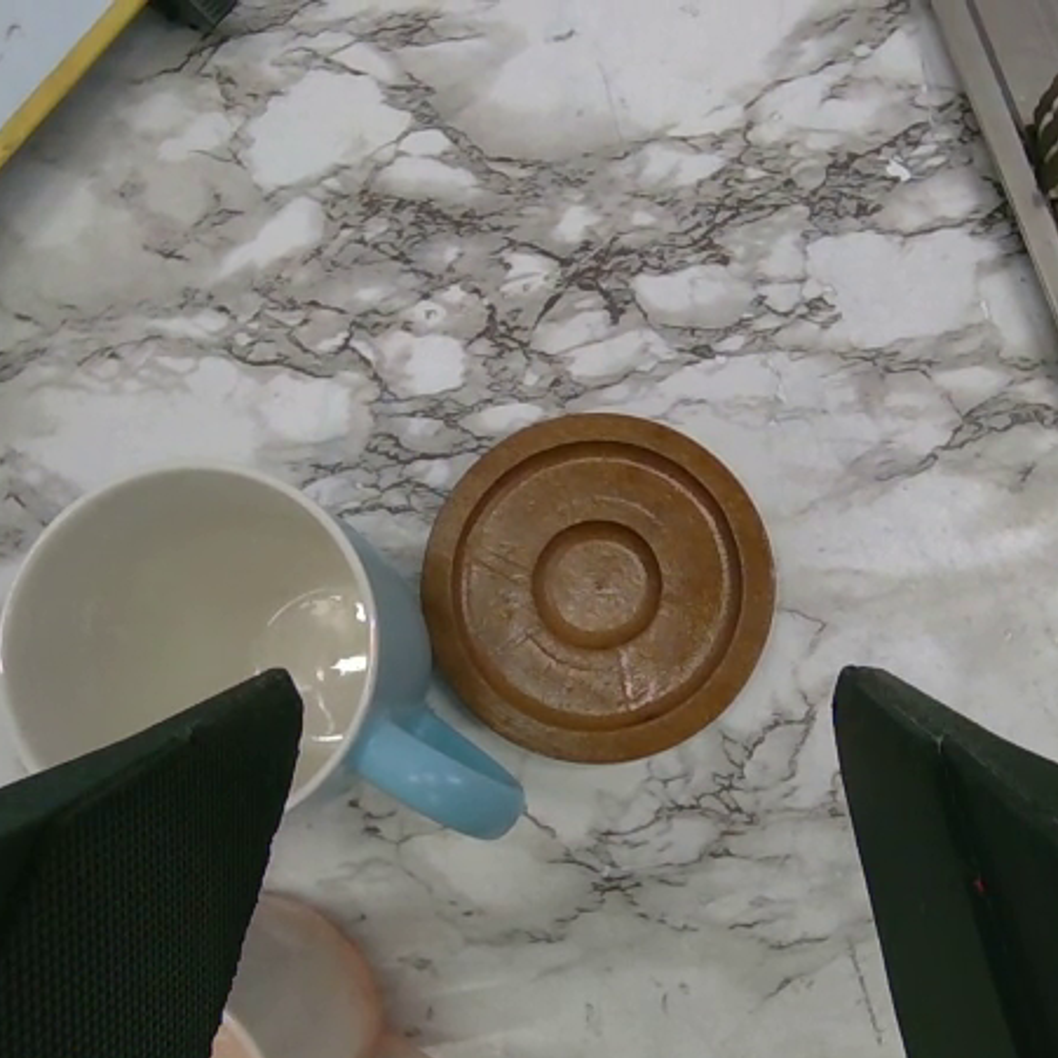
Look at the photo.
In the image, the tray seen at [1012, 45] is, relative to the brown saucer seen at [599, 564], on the right.
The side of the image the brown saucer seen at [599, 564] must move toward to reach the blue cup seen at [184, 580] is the left.
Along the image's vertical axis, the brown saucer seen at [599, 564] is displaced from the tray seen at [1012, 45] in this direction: down.
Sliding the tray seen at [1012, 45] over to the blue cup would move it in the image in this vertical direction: down.
